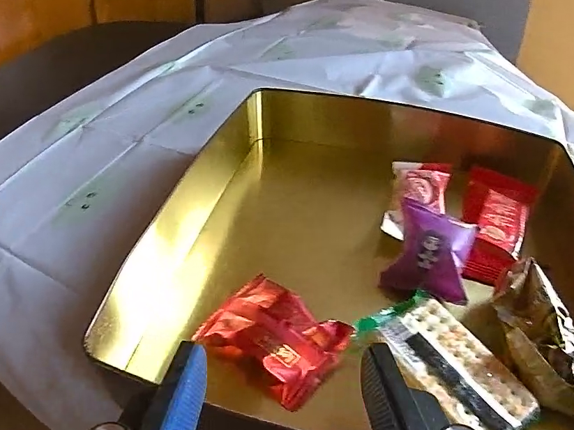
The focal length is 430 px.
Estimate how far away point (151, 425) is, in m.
0.079
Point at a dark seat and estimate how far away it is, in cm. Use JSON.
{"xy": [7, 102], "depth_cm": 46.6}
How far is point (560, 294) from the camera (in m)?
0.250
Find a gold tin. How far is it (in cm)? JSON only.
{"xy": [174, 242], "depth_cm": 25.6}
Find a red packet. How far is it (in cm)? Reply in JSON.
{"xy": [279, 339], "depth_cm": 20.3}
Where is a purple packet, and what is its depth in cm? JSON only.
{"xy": [432, 252], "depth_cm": 24.2}
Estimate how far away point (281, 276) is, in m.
0.267
